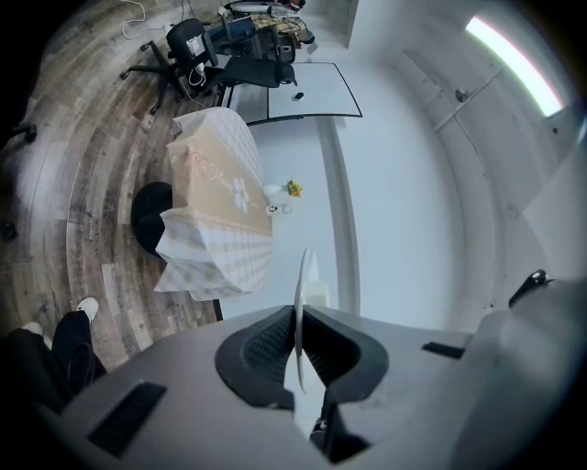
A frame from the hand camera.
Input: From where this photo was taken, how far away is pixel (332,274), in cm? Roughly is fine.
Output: I'd say 116 centimetres.
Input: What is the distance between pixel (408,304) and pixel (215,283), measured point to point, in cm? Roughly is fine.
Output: I get 150 centimetres.
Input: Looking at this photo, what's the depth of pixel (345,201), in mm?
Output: 1204 millimetres.
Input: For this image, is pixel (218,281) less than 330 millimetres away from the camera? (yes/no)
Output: No
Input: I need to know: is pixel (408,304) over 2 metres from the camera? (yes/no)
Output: No
